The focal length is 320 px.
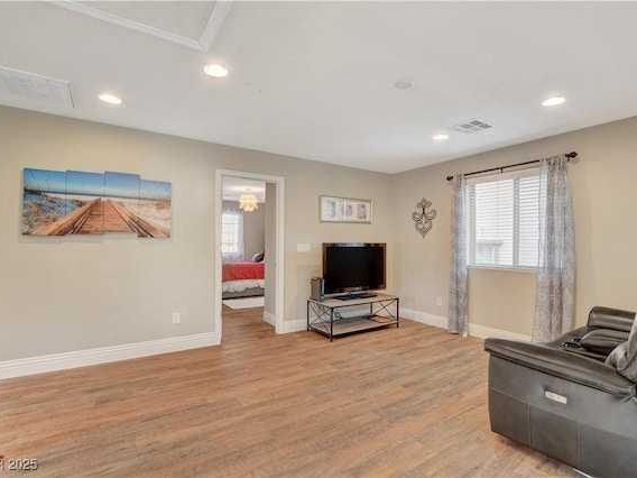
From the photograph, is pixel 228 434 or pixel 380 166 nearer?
pixel 228 434

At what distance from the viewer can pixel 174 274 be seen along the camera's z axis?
394cm

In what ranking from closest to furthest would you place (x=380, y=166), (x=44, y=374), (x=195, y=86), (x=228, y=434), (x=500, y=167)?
(x=228, y=434) → (x=195, y=86) → (x=44, y=374) → (x=500, y=167) → (x=380, y=166)

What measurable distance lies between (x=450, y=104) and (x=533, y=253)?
2242mm

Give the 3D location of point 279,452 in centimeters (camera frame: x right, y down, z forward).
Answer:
(-23, 132, 202)

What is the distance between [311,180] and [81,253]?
2.95 meters

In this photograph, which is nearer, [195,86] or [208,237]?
[195,86]

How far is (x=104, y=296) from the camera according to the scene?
11.7 ft

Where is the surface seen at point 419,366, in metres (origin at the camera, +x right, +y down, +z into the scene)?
(1.07, 1.34, 3.37)

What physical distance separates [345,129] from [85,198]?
2820 mm

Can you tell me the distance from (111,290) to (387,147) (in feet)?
11.9

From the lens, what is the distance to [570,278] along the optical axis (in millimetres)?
3401

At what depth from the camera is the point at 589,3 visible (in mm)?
1613

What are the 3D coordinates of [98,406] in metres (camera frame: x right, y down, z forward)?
(-1.71, 1.31, 2.62)

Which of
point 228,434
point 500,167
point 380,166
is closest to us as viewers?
point 228,434

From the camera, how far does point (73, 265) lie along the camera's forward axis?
3439mm

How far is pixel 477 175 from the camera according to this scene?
4413 mm

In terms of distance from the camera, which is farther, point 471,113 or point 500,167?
point 500,167

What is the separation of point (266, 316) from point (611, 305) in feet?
14.5

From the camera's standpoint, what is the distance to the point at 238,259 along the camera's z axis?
35.0 ft

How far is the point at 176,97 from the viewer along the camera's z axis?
9.33 ft

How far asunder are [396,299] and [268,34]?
390cm

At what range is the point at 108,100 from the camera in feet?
9.71
